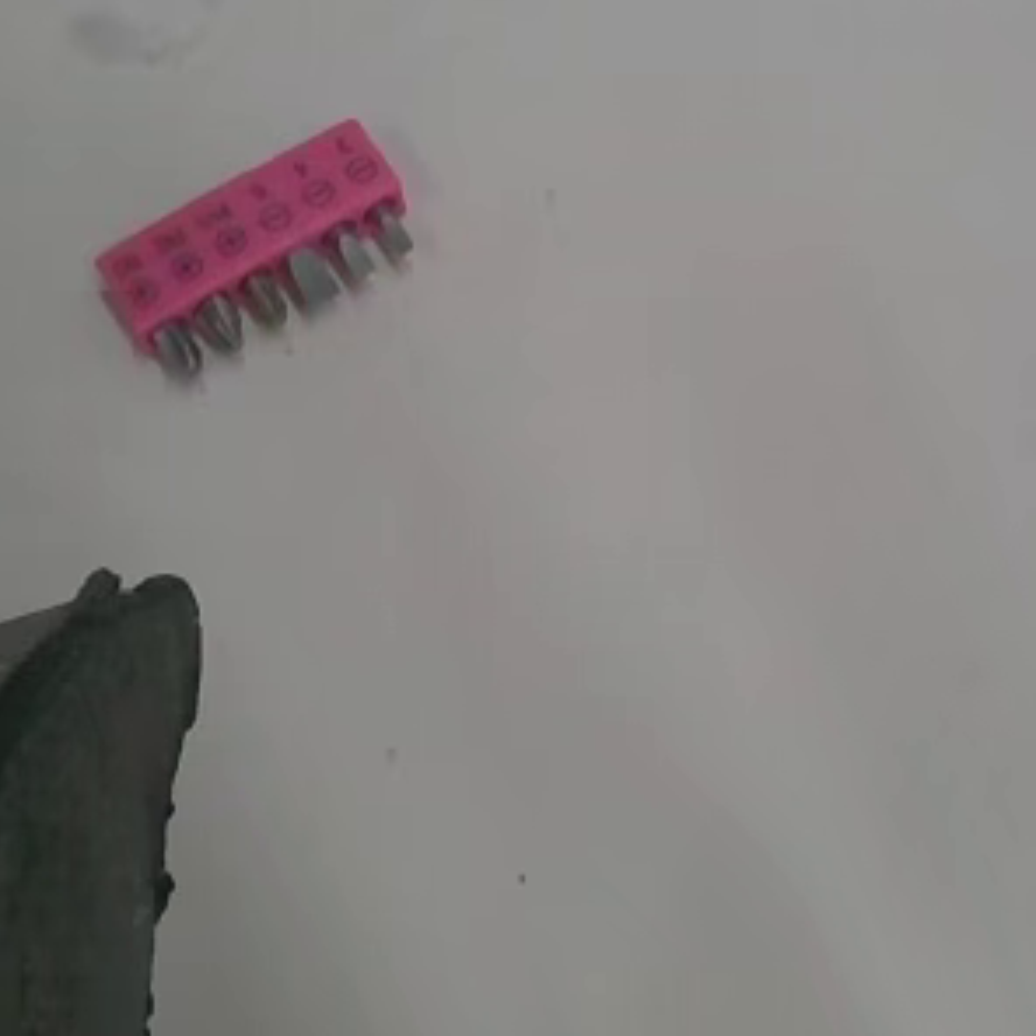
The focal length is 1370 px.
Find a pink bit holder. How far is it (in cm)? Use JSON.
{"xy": [267, 246], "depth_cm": 20.1}
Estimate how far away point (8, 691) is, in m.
0.071
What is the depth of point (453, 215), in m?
0.219
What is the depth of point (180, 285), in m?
0.199
